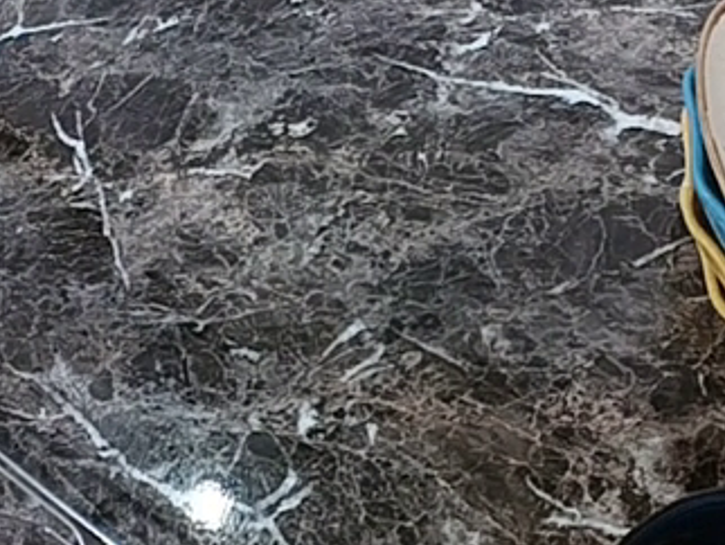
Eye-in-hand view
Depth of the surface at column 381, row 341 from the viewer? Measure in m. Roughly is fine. 0.34 m
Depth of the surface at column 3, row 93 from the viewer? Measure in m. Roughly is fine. 0.52 m
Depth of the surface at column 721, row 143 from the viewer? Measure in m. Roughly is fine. 0.24 m
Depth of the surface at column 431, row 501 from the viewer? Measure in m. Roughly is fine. 0.30 m
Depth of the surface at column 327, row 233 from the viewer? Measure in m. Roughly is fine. 0.38 m
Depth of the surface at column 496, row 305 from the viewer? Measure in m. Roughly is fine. 0.33 m
